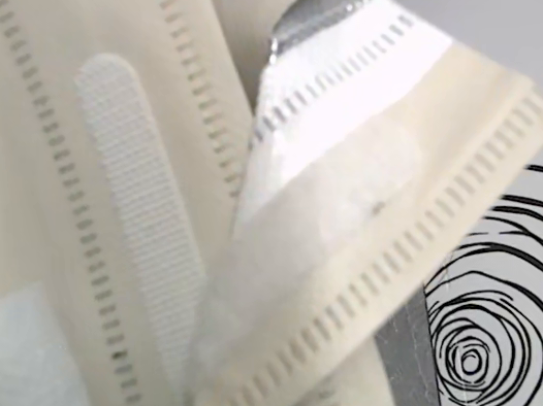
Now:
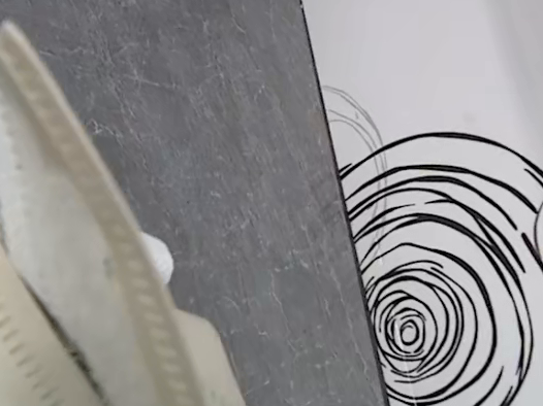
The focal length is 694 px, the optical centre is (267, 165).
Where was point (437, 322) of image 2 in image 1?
[502, 354]
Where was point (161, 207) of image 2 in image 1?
hidden
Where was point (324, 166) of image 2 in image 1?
hidden
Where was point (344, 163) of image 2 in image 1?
hidden
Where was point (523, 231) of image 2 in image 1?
out of view
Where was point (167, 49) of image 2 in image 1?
hidden
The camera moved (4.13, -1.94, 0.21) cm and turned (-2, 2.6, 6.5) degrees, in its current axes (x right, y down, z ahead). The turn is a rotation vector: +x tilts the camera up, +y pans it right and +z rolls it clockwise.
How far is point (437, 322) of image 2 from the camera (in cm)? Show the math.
In image 1: (502, 354)
Lens distortion: small, but non-square pixels can throw off triangulation
Depth ~ 61.8 cm
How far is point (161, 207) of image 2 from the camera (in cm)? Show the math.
In image 1: hidden, so can't triangulate
Depth ~ 48.4 cm
